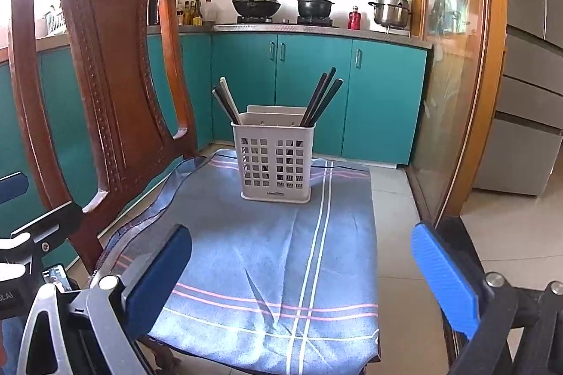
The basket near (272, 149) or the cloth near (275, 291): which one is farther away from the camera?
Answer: The more distant is the basket.
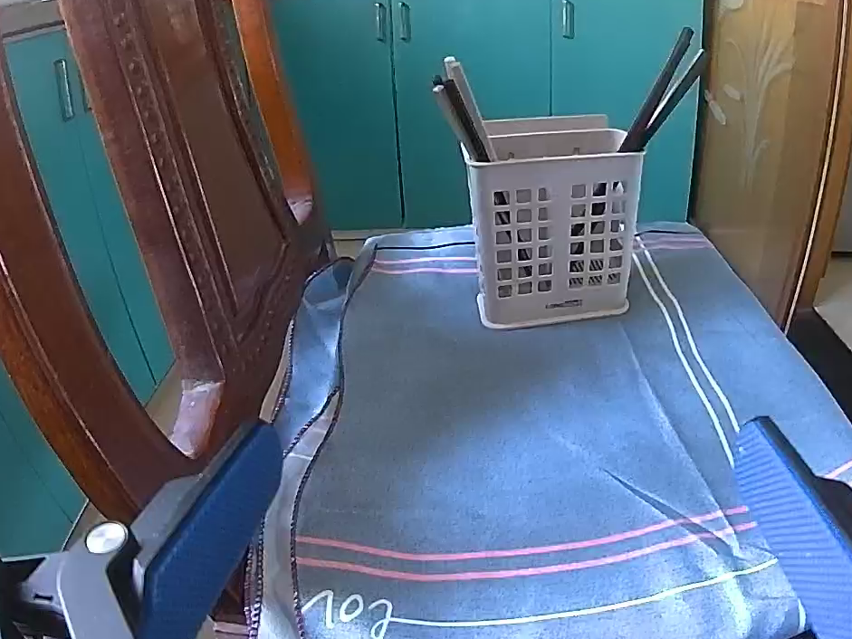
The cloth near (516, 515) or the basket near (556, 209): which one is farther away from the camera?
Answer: The more distant is the basket.
